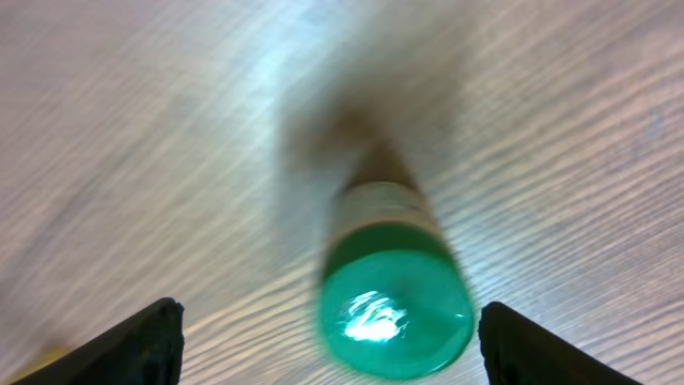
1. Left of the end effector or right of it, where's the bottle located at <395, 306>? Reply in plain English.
To line up with the bottle located at <395, 306>, the gripper must shift right.
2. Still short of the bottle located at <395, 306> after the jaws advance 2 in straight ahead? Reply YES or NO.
NO.
